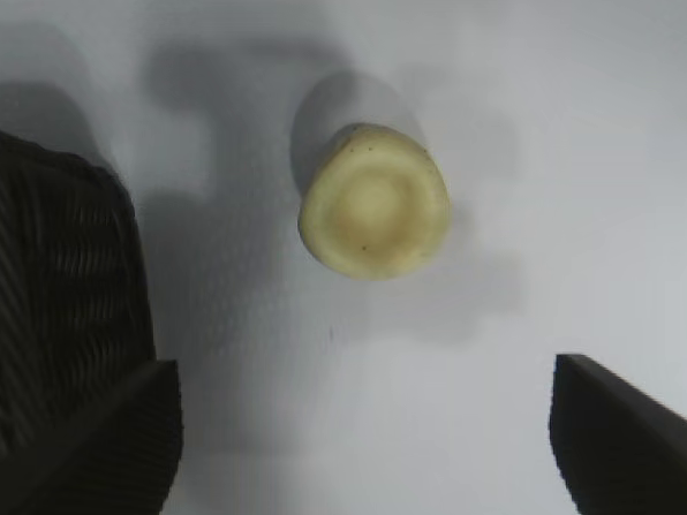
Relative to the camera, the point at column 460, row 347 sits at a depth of 0.23 meters.
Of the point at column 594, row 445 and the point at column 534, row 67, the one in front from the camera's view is the point at column 594, row 445.
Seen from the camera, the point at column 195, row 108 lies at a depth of 0.23 meters.
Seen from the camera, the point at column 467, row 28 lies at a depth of 0.21 meters.
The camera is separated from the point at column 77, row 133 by 0.24 meters.
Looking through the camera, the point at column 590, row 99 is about 0.21 meters away.
